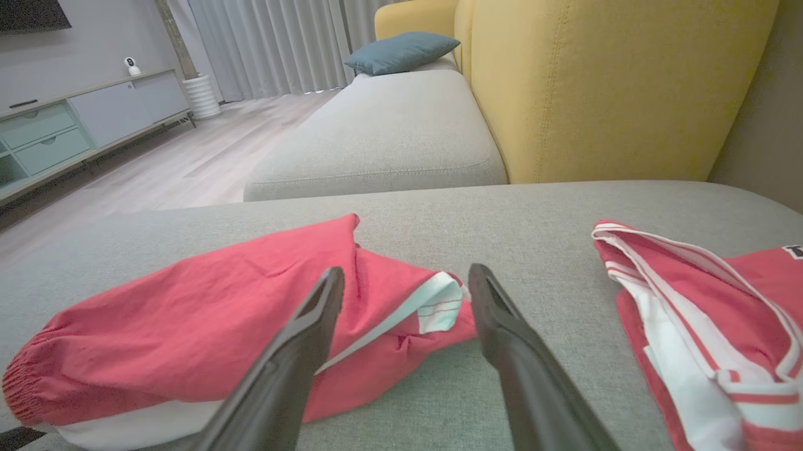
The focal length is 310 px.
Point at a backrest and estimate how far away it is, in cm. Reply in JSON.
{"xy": [609, 79], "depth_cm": 41.3}
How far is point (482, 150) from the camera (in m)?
0.62
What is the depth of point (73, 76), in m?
2.04
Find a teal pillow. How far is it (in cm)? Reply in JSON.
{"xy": [397, 54], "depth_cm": 147.2}
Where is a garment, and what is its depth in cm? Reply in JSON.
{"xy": [135, 362], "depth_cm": 17.6}
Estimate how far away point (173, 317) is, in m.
0.20
